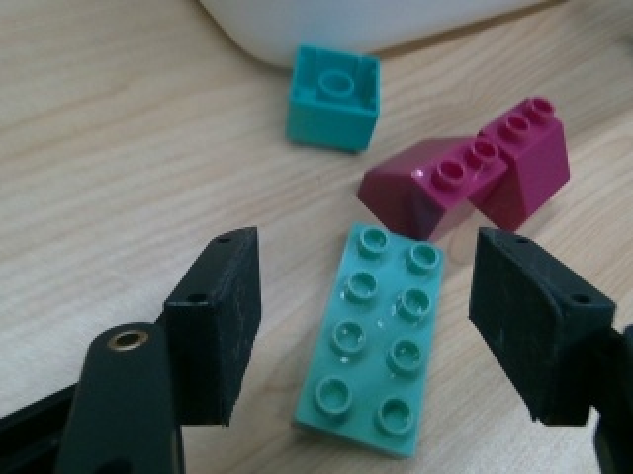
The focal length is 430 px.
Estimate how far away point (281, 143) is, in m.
0.165
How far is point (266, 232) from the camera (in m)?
0.144
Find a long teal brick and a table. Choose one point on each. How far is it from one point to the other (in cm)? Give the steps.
Long teal brick: pixel (374, 342), depth: about 11.9 cm
Table: pixel (54, 149), depth: about 14.7 cm
Difference in the image plane: about 12.3 cm
Depth difference = 14.7 - 11.9 = 2.8 cm
Total distance = sqrt(difference in the image plane^2 + depth difference^2) = sqrt(12.3^2 + 2.8^2) = 12.6 cm
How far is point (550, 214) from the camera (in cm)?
16.8
